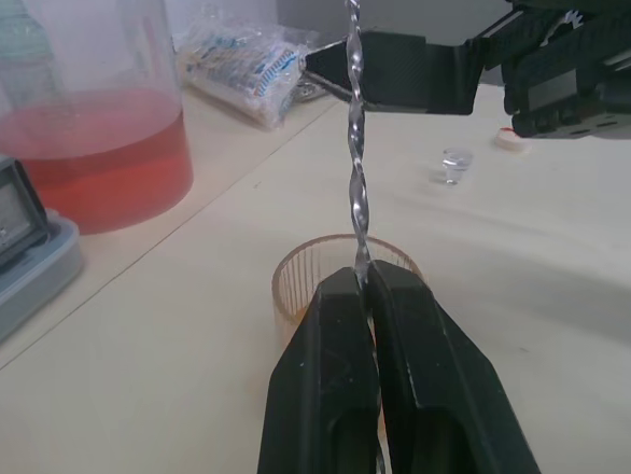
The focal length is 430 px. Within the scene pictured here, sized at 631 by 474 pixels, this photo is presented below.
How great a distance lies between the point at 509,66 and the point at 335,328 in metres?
0.126

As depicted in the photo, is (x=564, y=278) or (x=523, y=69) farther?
(x=564, y=278)

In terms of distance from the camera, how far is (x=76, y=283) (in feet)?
1.072

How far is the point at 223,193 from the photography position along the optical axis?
42.5 cm

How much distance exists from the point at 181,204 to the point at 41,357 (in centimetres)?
17.9

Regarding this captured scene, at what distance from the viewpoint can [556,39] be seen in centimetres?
12.8

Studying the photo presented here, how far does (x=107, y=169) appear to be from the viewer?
1.099 ft

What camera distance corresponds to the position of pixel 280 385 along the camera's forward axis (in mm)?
63

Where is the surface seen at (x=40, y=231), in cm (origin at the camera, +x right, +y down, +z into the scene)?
(-20.0, -0.4, 30.9)

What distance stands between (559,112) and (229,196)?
33.4 centimetres

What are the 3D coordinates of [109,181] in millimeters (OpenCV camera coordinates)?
(-164, -44, 340)

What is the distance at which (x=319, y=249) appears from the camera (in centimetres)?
21.0

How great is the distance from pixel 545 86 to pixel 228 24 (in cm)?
59.0

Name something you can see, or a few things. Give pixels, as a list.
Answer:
- long spoon [354, 143]

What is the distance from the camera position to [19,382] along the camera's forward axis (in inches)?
10.38

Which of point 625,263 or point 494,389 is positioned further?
point 625,263

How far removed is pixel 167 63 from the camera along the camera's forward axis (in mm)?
363

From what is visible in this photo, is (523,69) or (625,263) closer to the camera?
(523,69)
